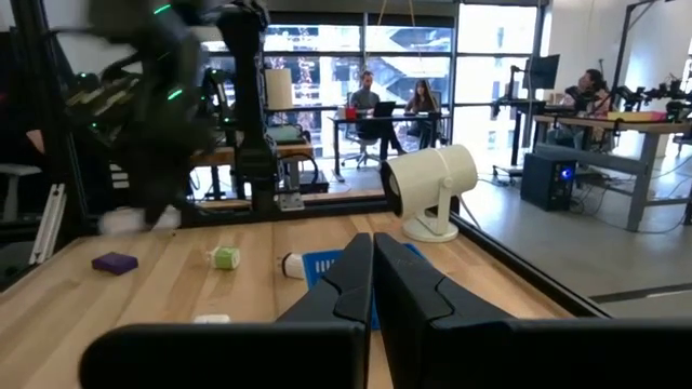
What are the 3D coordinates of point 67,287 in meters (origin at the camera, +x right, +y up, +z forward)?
(-0.397, -0.139, 0.499)

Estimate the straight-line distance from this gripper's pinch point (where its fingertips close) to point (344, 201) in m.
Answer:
0.71

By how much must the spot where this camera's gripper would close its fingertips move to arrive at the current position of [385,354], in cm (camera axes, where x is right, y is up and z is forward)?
(3.2, -15.3, 25.8)

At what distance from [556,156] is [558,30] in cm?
196.3

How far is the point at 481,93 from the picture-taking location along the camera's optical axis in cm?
450.7

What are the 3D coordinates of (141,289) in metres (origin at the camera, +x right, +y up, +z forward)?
(-0.289, -0.139, 0.496)

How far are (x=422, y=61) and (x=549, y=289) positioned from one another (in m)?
4.34

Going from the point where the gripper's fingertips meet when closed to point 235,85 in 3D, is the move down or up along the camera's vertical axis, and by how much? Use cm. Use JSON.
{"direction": "up", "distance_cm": 21.2}

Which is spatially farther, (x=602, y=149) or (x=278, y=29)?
(x=278, y=29)

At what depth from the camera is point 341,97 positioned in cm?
436.9

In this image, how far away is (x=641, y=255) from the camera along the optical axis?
2.31 meters

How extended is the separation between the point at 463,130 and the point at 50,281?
455.8 cm

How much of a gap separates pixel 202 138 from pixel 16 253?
55.7cm

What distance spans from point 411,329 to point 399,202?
56.6 cm

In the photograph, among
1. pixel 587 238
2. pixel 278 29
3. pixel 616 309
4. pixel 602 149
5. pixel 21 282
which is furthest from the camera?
pixel 278 29

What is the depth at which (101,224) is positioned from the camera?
70.8 centimetres

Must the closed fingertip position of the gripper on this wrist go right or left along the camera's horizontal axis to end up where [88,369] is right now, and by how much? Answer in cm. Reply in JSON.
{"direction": "left", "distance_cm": 3.7}

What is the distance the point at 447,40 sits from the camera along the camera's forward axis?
435.0 centimetres

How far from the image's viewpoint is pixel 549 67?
3.43m

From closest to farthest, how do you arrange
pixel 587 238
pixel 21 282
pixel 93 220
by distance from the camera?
pixel 21 282
pixel 93 220
pixel 587 238

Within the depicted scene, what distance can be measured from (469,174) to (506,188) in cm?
353.1

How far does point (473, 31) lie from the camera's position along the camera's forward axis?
4.34 m

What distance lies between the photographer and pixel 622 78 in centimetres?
358.5

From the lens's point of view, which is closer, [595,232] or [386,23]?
[595,232]

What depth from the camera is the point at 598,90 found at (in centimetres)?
330.1

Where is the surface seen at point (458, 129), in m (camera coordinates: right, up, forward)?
(1.470, 0.801, 4.521)

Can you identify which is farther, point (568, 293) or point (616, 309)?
point (616, 309)
